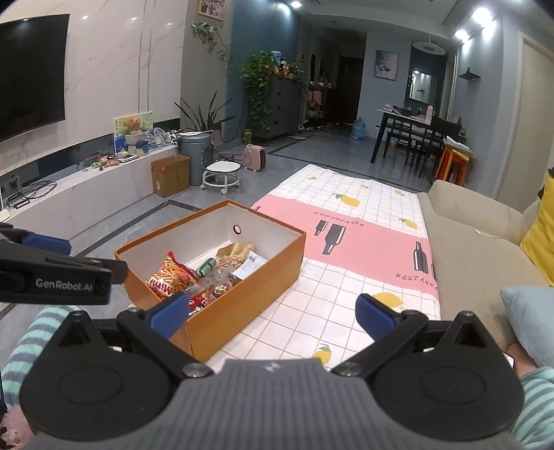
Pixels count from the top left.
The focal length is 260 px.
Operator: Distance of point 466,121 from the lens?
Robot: 246 cm.
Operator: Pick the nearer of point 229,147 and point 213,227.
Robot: Point 213,227.
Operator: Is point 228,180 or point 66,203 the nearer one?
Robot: Point 66,203.
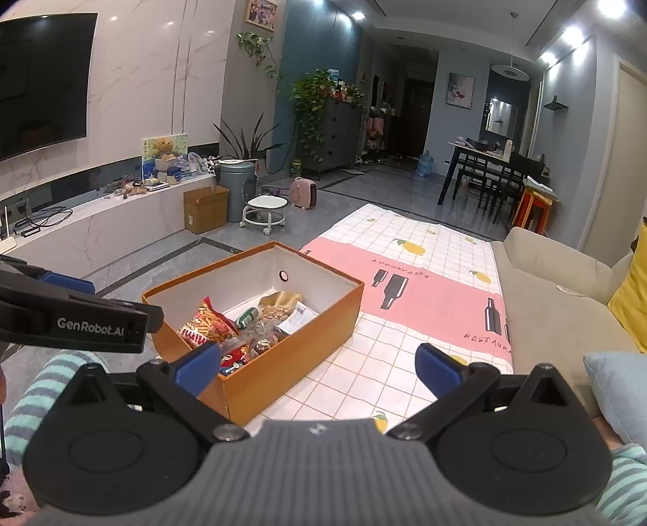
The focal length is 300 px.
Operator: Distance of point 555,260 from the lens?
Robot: 96 cm.
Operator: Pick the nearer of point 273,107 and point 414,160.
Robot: Point 273,107.
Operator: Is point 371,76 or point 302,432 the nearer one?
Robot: Point 302,432.
